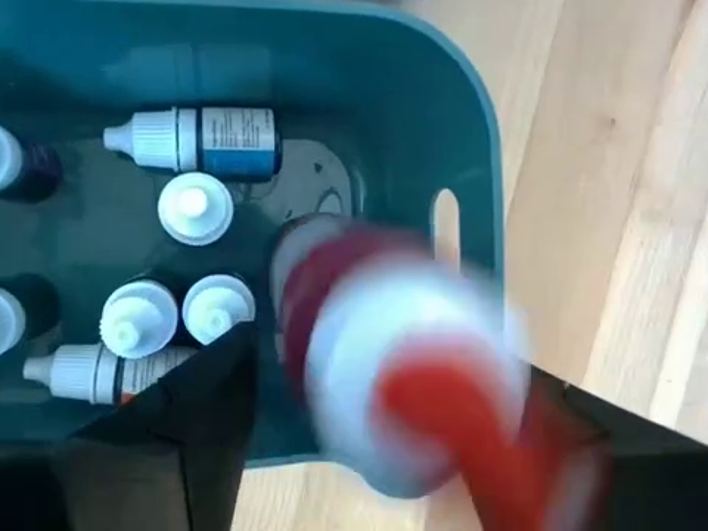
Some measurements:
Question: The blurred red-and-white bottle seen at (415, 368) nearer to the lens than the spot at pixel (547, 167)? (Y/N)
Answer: Y

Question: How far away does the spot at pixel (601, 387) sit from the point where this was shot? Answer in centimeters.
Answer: 19.3 cm

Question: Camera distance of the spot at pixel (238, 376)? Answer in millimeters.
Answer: 83 mm

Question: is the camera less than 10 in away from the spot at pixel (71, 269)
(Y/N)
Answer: Y

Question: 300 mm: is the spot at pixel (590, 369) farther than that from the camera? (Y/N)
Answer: N

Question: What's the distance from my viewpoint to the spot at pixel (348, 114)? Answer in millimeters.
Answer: 137 mm

